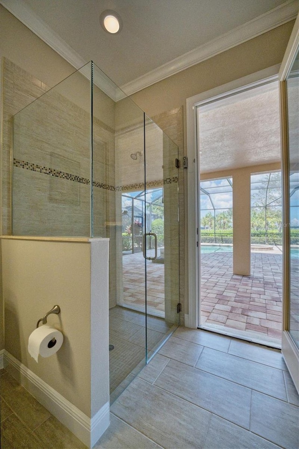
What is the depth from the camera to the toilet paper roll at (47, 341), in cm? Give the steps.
Edges: (45, 324), (45, 358)
Physical size parallel to the image plane ≈ 17.3 cm
Size in pixels = 358 - 324 = 34 px
Focal length ≈ 180 px
Distance = focal length × physical size / size in pixels = 180 × 17.3 / 34 = 91.6 cm
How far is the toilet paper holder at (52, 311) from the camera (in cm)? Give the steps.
Edges: (36, 328), (59, 307)
Physical size parallel to the image plane ≈ 17.4 cm
Size in pixels = √((59 - 36)² + (328 - 307)²) = 31 px
Distance = focal length × physical size / size in pixels = 180 × 17.4 / 31 = 101.0 cm
